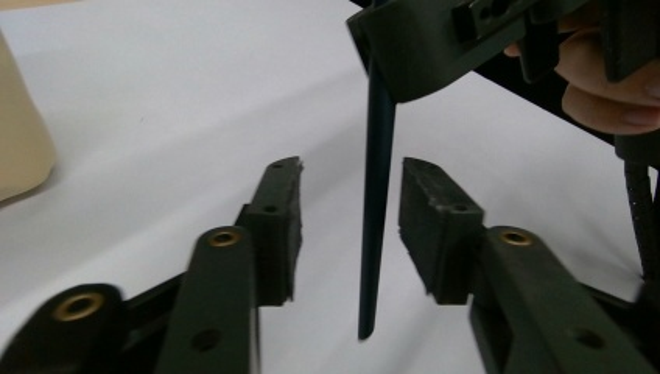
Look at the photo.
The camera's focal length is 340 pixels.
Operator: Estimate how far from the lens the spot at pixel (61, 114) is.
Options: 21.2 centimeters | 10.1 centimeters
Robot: 21.2 centimeters
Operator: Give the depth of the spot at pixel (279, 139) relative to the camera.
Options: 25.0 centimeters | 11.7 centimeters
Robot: 25.0 centimeters
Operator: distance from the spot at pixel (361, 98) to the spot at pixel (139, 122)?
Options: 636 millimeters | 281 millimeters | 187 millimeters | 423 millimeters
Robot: 187 millimeters
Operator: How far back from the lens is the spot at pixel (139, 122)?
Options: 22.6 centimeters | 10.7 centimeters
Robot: 22.6 centimeters
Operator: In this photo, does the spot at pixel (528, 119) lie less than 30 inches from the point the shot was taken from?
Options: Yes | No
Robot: Yes
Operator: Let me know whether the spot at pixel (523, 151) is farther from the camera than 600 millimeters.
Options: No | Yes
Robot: No
